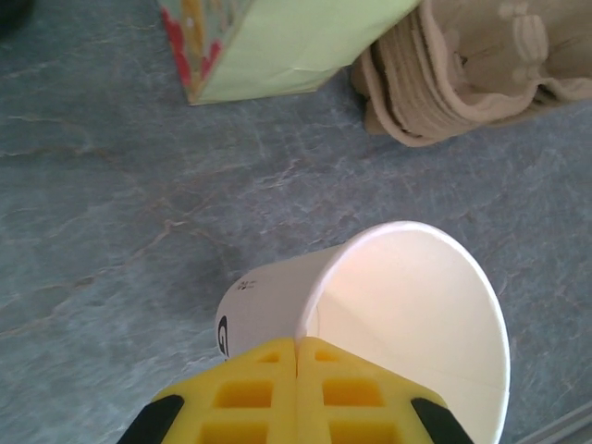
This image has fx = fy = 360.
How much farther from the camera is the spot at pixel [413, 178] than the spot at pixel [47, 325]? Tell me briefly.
Something like 0.145 meters.

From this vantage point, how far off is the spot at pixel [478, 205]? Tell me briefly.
Depth: 0.383 meters.

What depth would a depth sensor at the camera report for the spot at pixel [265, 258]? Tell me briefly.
Maybe 0.265 meters.

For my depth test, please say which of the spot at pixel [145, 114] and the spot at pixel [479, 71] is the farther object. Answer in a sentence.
The spot at pixel [479, 71] sits farther back.

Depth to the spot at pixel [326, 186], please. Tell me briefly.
Around 0.297 meters.

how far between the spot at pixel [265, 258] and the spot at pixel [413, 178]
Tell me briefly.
approx 0.170 meters

